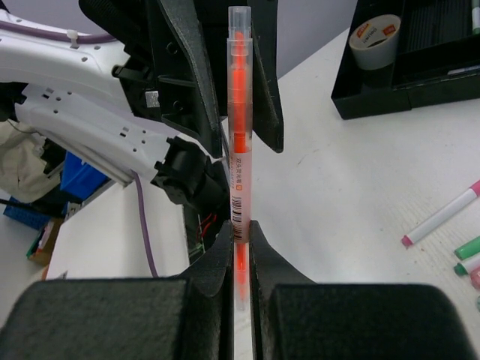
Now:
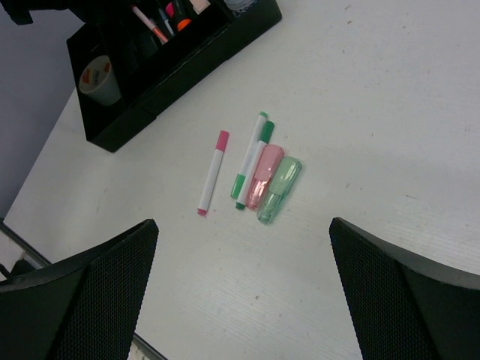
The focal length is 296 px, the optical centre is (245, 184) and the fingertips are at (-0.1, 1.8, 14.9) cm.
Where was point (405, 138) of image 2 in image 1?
out of view
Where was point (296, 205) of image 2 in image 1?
out of view
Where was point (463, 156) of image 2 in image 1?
out of view
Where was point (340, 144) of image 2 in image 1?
out of view
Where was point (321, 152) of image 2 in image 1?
out of view
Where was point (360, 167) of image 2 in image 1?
out of view
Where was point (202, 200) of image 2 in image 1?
[416, 231]
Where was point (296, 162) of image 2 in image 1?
out of view
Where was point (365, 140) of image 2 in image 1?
out of view
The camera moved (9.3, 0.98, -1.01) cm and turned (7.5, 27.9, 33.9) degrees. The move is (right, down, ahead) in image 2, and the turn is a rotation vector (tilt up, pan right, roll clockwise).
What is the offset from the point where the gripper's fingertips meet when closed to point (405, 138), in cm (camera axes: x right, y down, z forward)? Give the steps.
Match in image 1: out of view, so can't triangulate
Depth by eye ≈ 31.4 cm
Right of the camera ≈ 17.1 cm
Down from the camera ≈ -5.0 cm
Offset = (right, down, depth) − fingertips = (17.1, -5.0, 31.4) − (-0.1, 1.8, 14.9) = (17.2, -6.8, 16.5) cm
Would the fingertips close on that exact spot? no
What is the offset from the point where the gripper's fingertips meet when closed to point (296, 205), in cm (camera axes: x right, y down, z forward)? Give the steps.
Match in image 1: out of view, so can't triangulate
Depth by eye ≈ 34.3 cm
Right of the camera = (x − centre x) × depth / focal length = (296 − 245) × 34.3 / 296 = 5.9 cm
Down from the camera = (y − centre y) × depth / focal length = (205 − 184) × 34.3 / 296 = 2.4 cm
Offset = (right, down, depth) − fingertips = (5.9, 2.4, 34.3) − (-0.1, 1.8, 14.9) = (6.0, 0.6, 19.4) cm
Would the fingertips close on that exact spot? no
